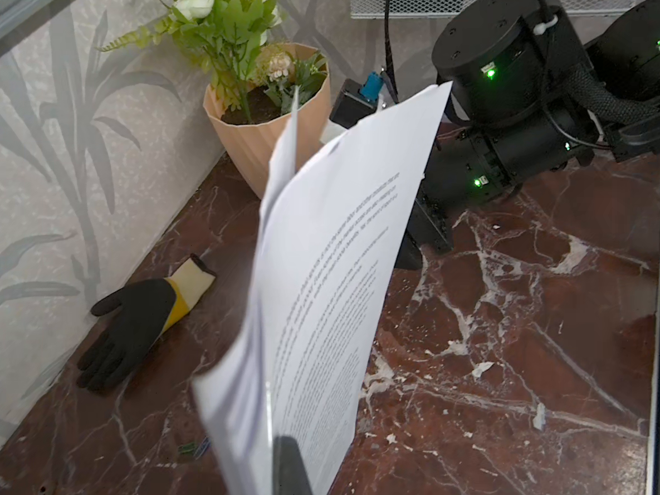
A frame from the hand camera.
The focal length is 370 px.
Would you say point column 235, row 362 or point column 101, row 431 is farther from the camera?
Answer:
point column 101, row 431
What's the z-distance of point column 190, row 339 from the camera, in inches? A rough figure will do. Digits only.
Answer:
21
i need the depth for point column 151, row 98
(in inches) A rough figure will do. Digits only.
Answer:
24
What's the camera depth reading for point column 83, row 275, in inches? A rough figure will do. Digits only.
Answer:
22
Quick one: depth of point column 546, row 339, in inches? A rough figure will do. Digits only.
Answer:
19
